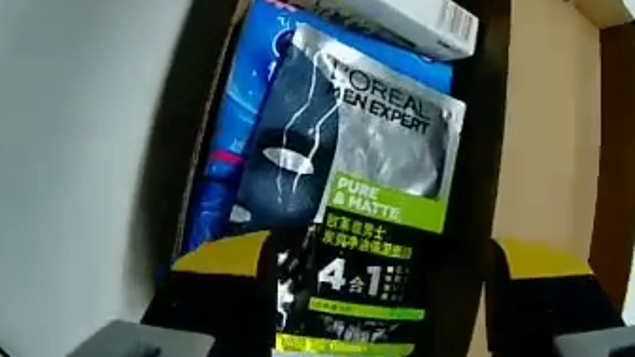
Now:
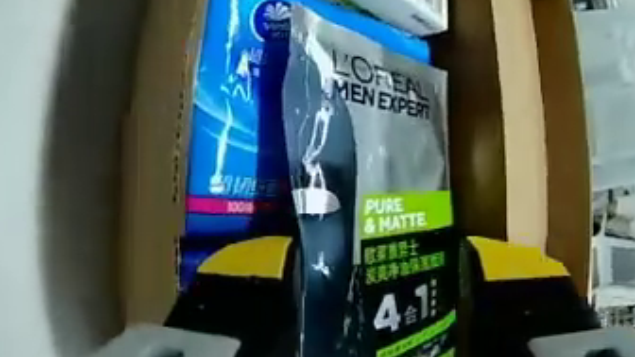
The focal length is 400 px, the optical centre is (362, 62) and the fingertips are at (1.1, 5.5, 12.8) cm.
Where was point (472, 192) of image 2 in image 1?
[480, 206]
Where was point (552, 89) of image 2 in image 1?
[611, 117]
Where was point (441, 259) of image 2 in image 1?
[406, 253]
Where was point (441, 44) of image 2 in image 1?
[466, 68]
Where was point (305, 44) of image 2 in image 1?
[312, 56]
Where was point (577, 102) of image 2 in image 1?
[634, 129]
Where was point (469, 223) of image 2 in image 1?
[473, 232]
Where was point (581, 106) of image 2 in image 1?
out of view
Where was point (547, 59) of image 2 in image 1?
[608, 88]
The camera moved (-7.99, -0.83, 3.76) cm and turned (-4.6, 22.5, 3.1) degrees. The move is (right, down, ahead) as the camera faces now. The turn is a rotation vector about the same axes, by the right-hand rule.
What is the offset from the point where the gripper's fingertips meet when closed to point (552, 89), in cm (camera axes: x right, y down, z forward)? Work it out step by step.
In image 1: (611, 117)
Lens distortion: too large to triangulate
Estimated depth ≈ 32.3 cm
Right of the camera ≈ 16.7 cm
Down from the camera ≈ 2.4 cm
Offset = (right, down, depth) - fingertips = (16.7, 2.4, 32.3) - (1.1, 5.5, 12.8) = (15.6, -3.1, 19.5) cm
Between the fingers? no
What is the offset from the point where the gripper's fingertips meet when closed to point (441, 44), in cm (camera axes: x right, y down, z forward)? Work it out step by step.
In image 1: (466, 68)
Lens distortion: small
Corrected for the turn = (466, 68) rotated by (4.6, -22.5, -3.1) degrees = (306, 34)
Disparity in x = 306 - 441 = -135 px
Pixels from centre = 306 - 362 = -56 px
Depth = (focal length × move right - pixels from centre × move ahead) / disparity = (400 × (-7.99) - (-56) × 3.76) / (-135) = (-3196 - (-210.56)) / (-135) = -2985.44 / (-135) = 22.1 cm
Right of the camera = (x - centre x) × depth / focal length = (441 - 362) × 22.1 / 400 = 4.4 cm
Down from the camera = (y - centre y) × depth / focal length = (44 - 62) × 22.1 / 400 = -1.0 cm
Offset = (right, down, depth) - fingertips = (4.4, -1.0, 22.1) - (1.1, 5.5, 12.8) = (3.3, -6.5, 9.3) cm
Between the fingers? no
